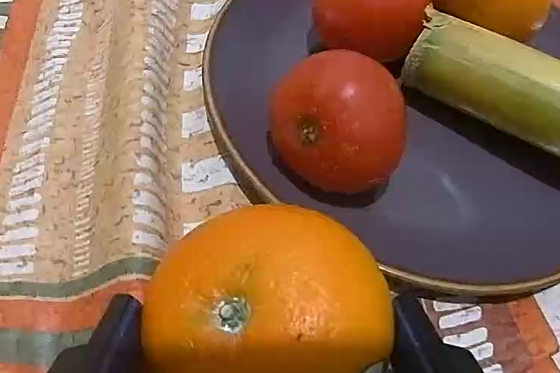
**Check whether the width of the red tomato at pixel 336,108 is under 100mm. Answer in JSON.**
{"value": true}

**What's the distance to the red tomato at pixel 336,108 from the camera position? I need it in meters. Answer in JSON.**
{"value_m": 0.139}

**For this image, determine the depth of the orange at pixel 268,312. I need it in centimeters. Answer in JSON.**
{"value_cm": 9.6}

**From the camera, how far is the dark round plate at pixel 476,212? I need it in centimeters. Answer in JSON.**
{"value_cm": 15.9}

